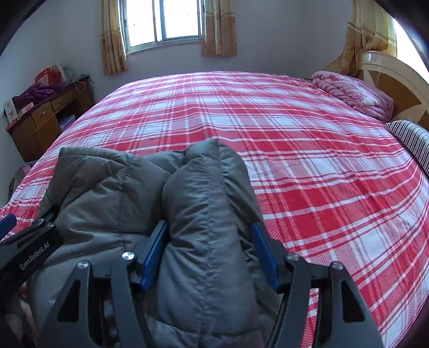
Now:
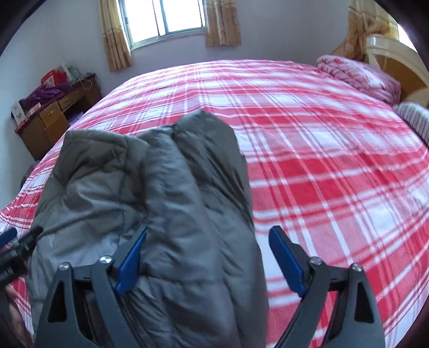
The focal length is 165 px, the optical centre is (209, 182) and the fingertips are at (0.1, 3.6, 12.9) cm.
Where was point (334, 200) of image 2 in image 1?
[332, 232]
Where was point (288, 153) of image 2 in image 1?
[292, 184]
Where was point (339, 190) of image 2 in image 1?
[337, 221]
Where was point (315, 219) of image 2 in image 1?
[316, 251]
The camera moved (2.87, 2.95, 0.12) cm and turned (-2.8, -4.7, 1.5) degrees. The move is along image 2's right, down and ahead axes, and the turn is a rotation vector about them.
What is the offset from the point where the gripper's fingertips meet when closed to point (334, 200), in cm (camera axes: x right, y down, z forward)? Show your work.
Match in image 1: (332, 232)
Lens distortion: too large to triangulate
Depth ≈ 15.0 cm
Right of the camera ≈ 14.4 cm
Down from the camera ≈ 2.1 cm
From the fingertips = (right, down, depth) - fingertips = (14.4, 2.1, 15.0) - (0.1, 3.6, 12.9) = (14.3, -1.5, 2.1) cm
Between the fingers? no
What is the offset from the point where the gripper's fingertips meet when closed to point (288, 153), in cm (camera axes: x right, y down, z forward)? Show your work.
Match in image 1: (292, 184)
Lens distortion: small
With the camera's turn undone = (292, 184) rotated by (2.8, 4.7, -1.5) degrees = (310, 173)
Disparity in x = 310 - 288 = 22 px
Pixels from centre = 310 - 209 = 101 px
Depth = (focal length · move right - pixels from centre · move ahead) / disparity = (165 · 2.87 - 101 · 0.12) / 22 = (473.55 - 12.12) / 22 = 461.43 / 22 = 21.0 cm
Right of the camera ≈ 11.1 cm
Down from the camera ≈ -4.1 cm
From the fingertips = (right, down, depth) - fingertips = (11.1, -4.1, 21.0) - (0.1, 3.6, 12.9) = (11.0, -7.7, 8.1) cm
Between the fingers? no
